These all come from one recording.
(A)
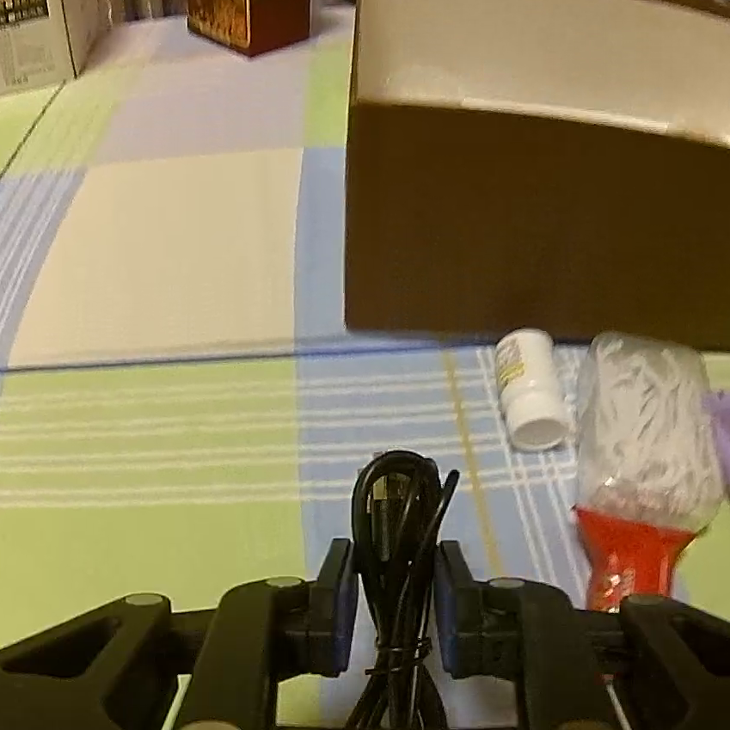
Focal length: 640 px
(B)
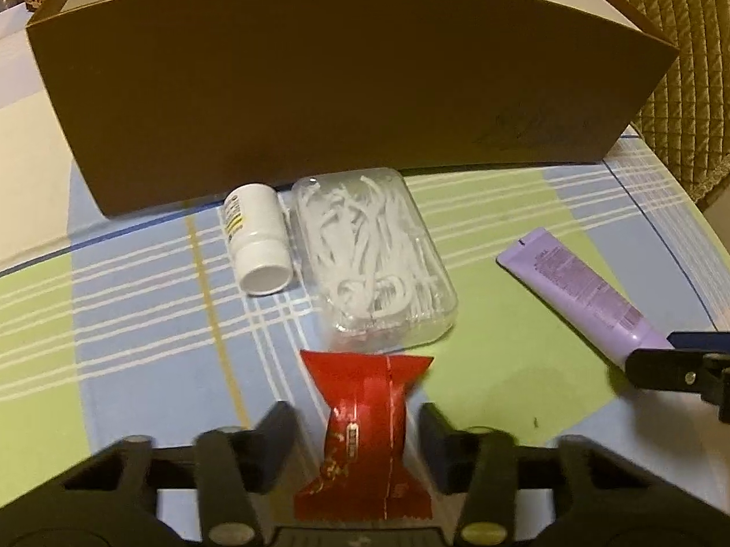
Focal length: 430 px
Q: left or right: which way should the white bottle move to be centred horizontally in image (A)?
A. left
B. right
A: A.
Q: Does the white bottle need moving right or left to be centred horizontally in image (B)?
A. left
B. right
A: B.
